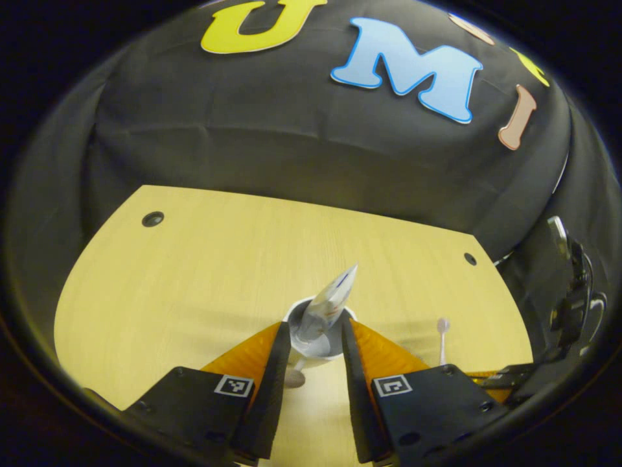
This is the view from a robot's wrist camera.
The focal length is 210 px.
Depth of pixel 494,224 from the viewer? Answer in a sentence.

Seen from the camera, pixel 494,224 lies at a depth of 63.0 centimeters.

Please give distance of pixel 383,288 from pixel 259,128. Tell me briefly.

Pixel 383,288 and pixel 259,128 sit about 50.8 centimeters from each other.

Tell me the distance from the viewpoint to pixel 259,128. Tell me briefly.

In camera coordinates, pixel 259,128 has a depth of 44.1 centimeters.

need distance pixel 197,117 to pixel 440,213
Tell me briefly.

distance from pixel 197,117 to pixel 440,213 is roughly 82.4 centimeters

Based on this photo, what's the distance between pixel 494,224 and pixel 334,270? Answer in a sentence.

Pixel 334,270 lies at a distance from pixel 494,224 of about 80.2 centimeters.

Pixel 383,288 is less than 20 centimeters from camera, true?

No.

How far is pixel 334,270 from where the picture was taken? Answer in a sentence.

As far as I can tell, pixel 334,270 is 38.9 centimeters from the camera.

